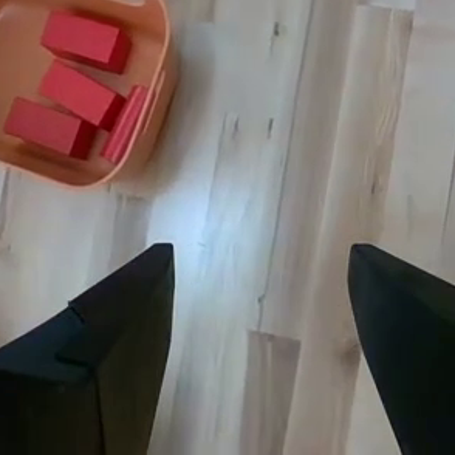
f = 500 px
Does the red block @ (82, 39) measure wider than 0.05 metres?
No.
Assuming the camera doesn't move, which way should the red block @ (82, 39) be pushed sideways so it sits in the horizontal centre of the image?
Right.
